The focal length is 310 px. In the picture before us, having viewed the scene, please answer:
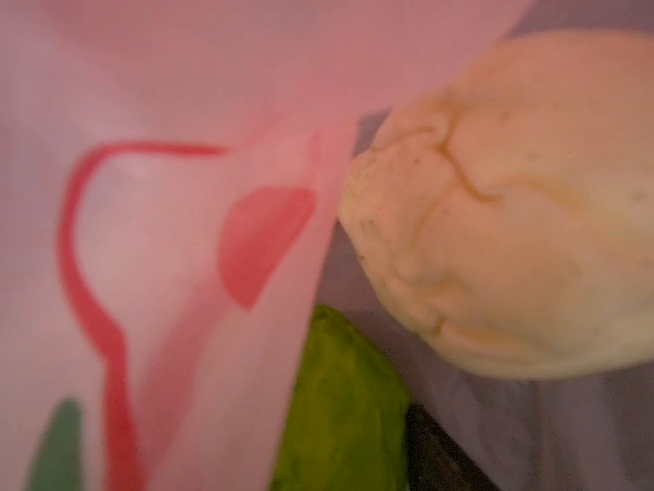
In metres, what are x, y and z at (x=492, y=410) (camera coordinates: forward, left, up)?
(0.101, -0.049, -0.046)

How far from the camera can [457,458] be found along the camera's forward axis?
0.246 ft

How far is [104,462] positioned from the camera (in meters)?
0.096

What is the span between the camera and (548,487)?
0.300 ft

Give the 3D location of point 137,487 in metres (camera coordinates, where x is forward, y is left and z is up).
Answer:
(0.062, 0.042, -0.050)

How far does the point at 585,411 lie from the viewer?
0.091m

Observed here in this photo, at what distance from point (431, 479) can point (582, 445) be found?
0.147 ft

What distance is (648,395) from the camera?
8.6cm

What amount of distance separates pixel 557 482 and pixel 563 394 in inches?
0.84

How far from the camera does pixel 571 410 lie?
0.303ft

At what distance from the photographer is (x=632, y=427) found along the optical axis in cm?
8.7

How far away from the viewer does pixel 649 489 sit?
0.273 ft

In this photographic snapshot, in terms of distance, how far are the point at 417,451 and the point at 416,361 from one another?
3.7 centimetres
